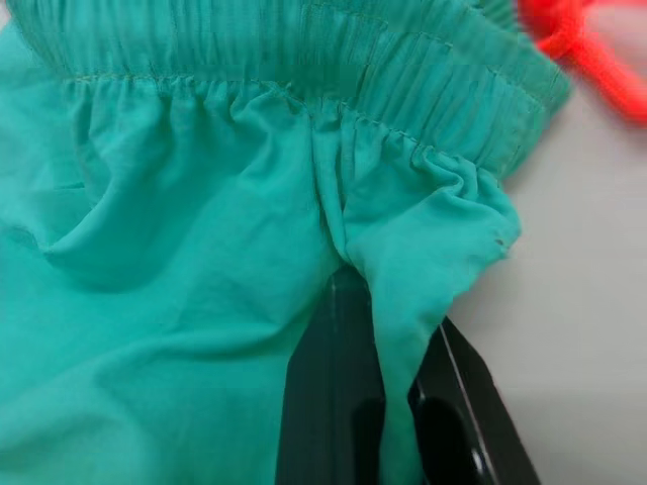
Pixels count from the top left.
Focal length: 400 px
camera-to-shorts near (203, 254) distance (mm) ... 92
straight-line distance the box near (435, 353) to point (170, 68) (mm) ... not in frame
